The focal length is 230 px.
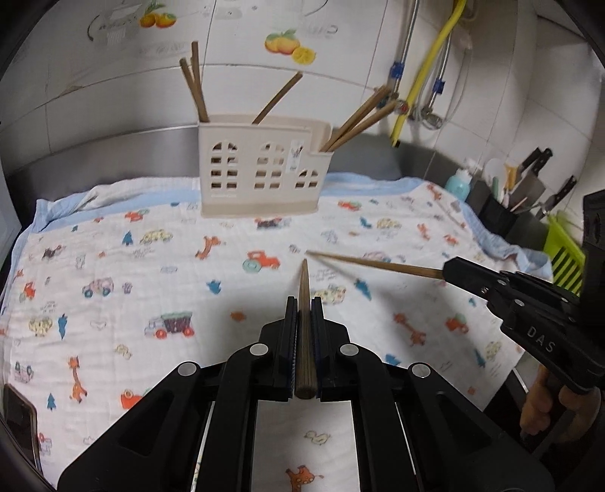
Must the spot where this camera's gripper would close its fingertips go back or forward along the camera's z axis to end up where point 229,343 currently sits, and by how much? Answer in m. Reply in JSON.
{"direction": "forward", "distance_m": 0.067}

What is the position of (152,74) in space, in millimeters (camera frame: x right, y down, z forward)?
(-250, -279, 243)

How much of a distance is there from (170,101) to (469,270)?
461mm

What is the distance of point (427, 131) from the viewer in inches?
21.86

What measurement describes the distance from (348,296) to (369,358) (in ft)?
0.65

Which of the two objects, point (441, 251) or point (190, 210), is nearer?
point (190, 210)

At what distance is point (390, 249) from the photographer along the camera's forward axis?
0.35 meters

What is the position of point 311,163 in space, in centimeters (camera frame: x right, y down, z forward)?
(0.9, -11.7, 32.3)

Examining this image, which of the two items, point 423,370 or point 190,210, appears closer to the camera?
point 423,370

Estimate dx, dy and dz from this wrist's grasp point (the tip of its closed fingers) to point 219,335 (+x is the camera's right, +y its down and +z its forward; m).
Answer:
(-0.081, 0.053, 0.070)

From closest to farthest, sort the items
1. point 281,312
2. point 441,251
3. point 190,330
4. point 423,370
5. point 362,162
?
point 423,370
point 190,330
point 281,312
point 441,251
point 362,162

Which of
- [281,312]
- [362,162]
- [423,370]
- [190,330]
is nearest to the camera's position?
[423,370]

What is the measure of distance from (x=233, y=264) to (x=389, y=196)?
38.7cm

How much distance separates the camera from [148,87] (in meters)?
0.26

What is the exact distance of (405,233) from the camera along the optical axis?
399mm

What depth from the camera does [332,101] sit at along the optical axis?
0.41 meters

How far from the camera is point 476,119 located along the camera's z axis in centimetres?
44.7

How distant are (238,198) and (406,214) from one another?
329 mm

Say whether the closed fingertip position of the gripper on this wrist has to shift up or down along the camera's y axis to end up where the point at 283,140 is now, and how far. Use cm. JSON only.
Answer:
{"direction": "up", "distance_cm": 17.0}

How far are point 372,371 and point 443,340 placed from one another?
0.24 metres

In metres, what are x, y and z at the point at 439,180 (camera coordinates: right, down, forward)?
(0.403, -0.193, 0.596)

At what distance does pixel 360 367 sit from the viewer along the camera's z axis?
70mm

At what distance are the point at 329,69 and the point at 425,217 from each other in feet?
1.22

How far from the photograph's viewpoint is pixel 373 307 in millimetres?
262

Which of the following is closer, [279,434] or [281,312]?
[279,434]

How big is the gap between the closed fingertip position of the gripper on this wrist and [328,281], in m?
0.15

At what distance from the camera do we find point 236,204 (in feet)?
1.08
